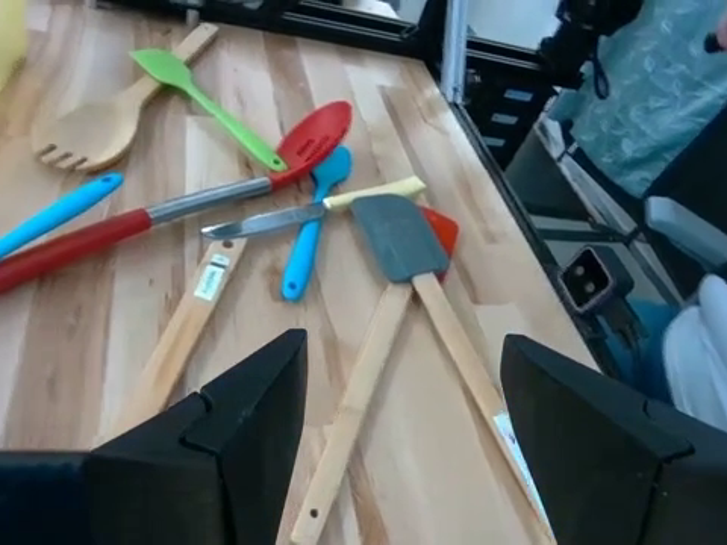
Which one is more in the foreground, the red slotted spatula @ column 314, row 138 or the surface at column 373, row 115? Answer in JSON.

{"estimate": "red slotted spatula @ column 314, row 138"}

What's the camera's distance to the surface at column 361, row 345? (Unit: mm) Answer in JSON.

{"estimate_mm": 346}

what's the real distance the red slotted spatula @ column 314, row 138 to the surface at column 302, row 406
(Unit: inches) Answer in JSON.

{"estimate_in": 14.8}

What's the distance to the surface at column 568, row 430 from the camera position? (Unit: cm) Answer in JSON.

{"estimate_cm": 7.8}

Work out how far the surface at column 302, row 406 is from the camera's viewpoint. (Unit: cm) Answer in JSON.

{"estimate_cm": 10.0}

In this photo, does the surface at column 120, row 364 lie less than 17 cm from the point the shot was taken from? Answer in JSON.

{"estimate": false}

